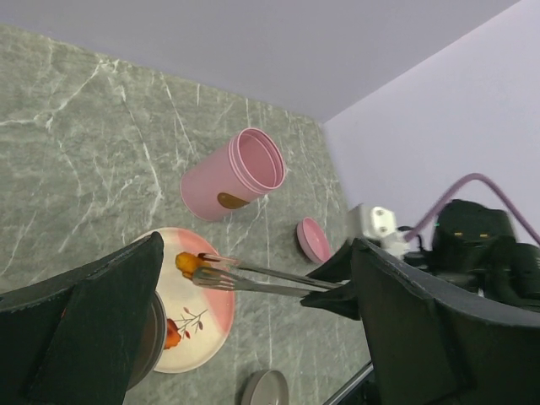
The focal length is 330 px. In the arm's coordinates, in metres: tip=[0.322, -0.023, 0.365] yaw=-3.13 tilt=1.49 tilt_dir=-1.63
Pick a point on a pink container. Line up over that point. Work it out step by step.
Pink container: pixel (245, 169)
Going straight down, the gripper lands at: (47, 344)
Gap right in the image ≈ 0.141 m
Gap up in the image ≈ 0.240 m
Image right, in the arm's axes = (cos(yaw), sin(yaw)) = (cos(-3.13), sin(-3.13)) = (-1.000, -0.012)
Image up, in the arm's axes = (-sin(yaw), cos(yaw)) = (0.012, -1.000)
Move = gap right * image right + gap up * image up = 0.141 * (-1.000, -0.012) + 0.240 * (0.012, -1.000) = (-0.138, -0.242) m
New position = tip + move = (0.322, -0.023) + (-0.138, -0.242) = (0.184, -0.265) m
Length of the move = sqrt((-0.138)^2 + (-0.242)^2) = 0.279 m
Lined up before moving (within 0.02 m)? 0.279 >= 0.02, so no
